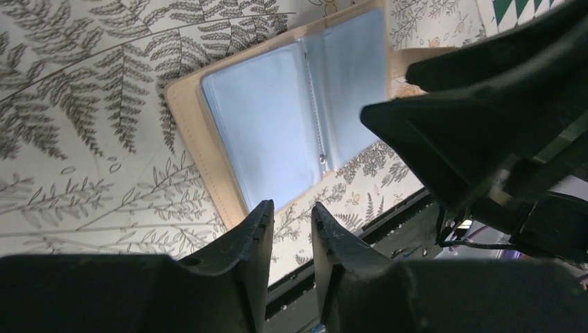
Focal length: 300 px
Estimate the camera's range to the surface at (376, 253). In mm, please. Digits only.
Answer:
83
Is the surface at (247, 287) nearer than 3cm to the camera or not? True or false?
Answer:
false
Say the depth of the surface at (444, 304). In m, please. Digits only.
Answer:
0.031
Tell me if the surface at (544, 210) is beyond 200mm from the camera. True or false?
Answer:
true
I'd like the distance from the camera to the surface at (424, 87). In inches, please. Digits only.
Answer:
8.3
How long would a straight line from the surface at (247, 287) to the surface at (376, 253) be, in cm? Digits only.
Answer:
3.8
